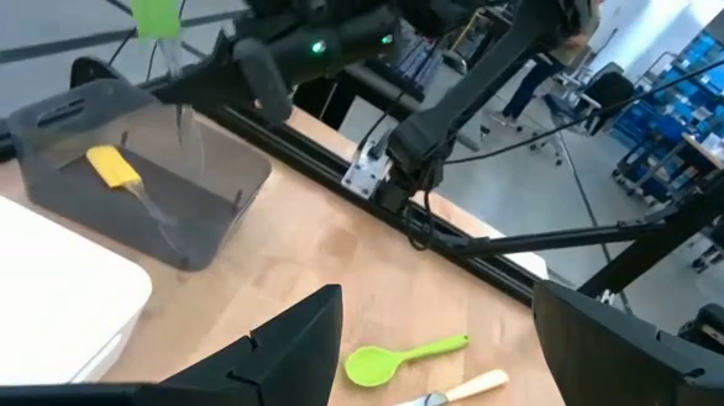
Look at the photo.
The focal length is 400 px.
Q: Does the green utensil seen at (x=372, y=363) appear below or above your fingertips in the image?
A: Below.
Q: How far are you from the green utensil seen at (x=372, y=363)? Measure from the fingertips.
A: 341 millimetres.
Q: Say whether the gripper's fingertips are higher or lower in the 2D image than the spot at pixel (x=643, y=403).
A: Higher.
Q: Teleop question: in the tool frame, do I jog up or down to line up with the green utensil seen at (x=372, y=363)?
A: Down.
